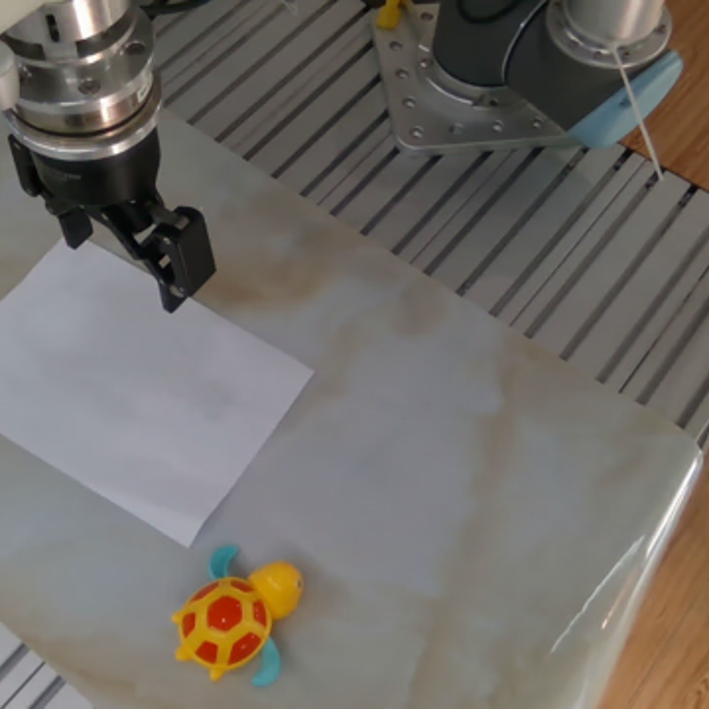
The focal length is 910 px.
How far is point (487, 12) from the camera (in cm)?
91.2
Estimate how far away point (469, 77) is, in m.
0.987
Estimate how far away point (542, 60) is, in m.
0.887
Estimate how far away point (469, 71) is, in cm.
98.1
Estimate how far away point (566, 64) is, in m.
0.852
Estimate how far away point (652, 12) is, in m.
0.784
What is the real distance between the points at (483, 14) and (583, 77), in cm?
13.3
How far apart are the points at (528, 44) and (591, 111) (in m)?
0.094
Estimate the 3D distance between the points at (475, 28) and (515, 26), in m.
0.045
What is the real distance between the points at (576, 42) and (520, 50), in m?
0.079
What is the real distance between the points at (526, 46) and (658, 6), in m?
0.144
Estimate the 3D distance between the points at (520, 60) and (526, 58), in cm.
0.7
